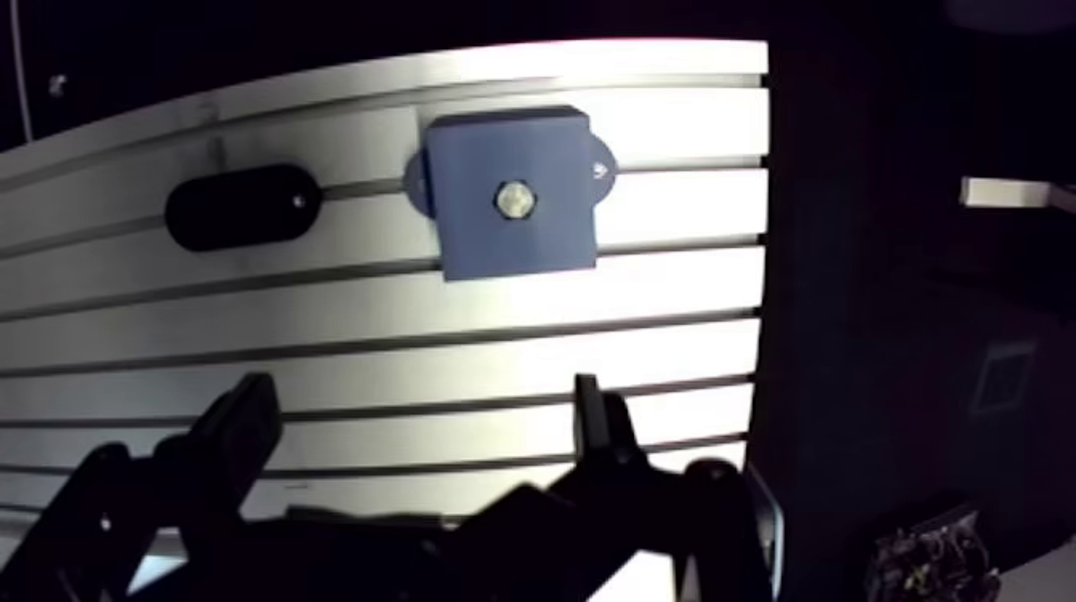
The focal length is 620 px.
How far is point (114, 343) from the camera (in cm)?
36.9
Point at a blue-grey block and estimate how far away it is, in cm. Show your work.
Position in the image: (490, 149)
Opposite edges: (431, 200), (592, 186)
Apparent span = √((592 − 431)² + (200 − 186)²) = 162 px
Real span ≈ 7.4 cm
Distance = focal length × real span / apparent span = 620 × 7.4 / 162 = 28.3 cm
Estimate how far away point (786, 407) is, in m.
1.573
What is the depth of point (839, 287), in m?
1.444
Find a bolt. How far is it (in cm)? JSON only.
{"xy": [517, 199], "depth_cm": 27.7}
